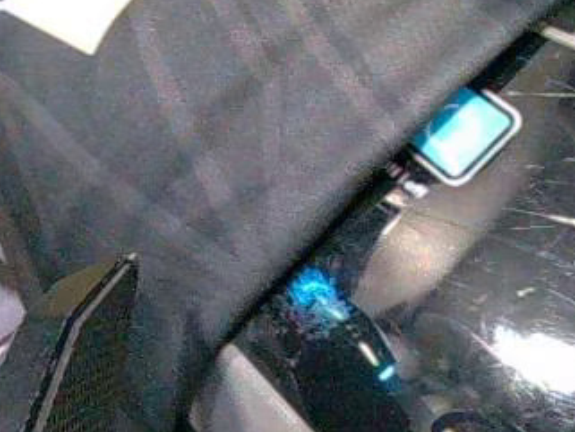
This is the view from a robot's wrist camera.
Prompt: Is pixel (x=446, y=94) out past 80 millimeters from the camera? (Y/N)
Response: Y.

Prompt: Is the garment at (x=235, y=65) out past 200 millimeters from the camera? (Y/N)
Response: N.

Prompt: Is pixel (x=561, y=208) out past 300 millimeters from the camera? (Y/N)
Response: N.

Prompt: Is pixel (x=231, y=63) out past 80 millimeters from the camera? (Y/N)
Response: Y.

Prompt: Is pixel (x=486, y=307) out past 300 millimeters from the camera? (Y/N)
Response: N.

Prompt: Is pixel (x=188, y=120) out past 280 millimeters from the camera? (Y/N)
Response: N.

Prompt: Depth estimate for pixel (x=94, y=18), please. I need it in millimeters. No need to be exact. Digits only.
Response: 182

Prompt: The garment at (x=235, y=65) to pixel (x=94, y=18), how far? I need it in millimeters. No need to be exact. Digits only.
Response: 50

